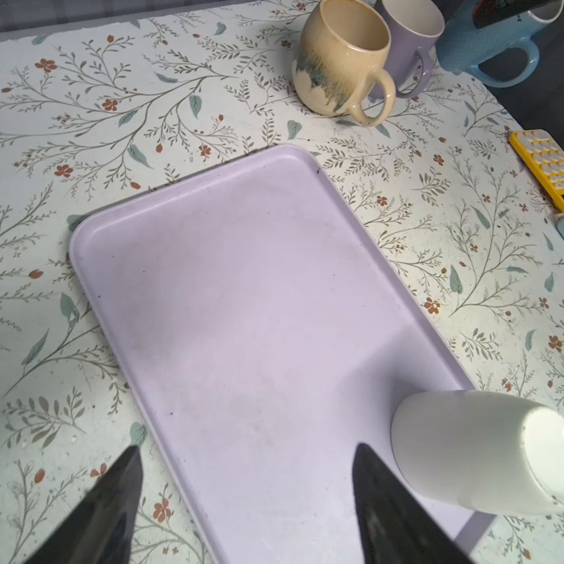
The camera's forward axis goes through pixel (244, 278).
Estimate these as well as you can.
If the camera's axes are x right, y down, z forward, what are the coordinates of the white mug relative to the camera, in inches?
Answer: (6.1, 4.1, 8.0)
